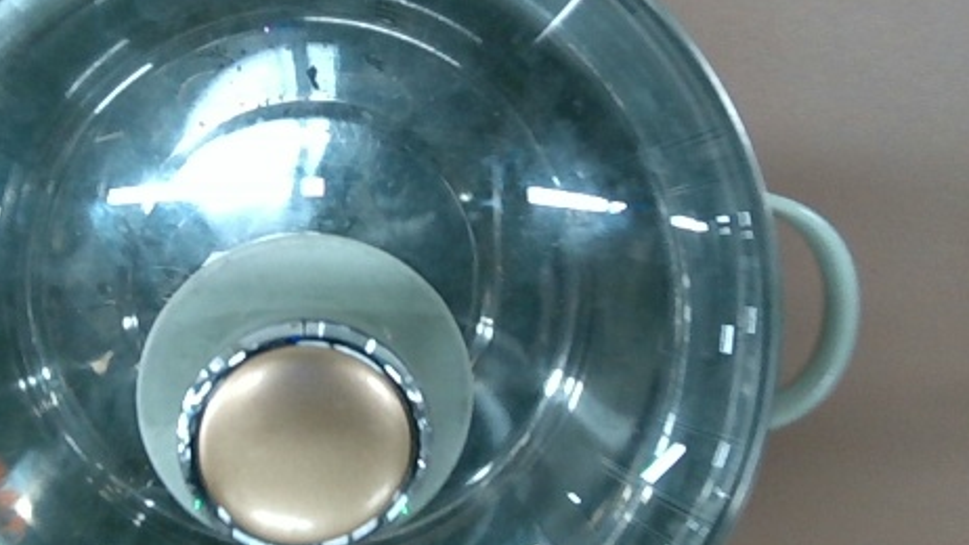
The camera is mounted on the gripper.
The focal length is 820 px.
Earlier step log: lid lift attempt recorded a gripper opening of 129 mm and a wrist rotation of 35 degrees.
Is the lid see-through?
Yes, the lid is clear and see-through.
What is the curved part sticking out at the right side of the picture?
It is a pale green loop handle of the pot.
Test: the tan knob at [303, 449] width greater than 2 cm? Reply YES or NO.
YES.
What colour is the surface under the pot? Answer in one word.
Brown
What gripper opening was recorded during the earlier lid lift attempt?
The recorded gripper opening was 129 mm.
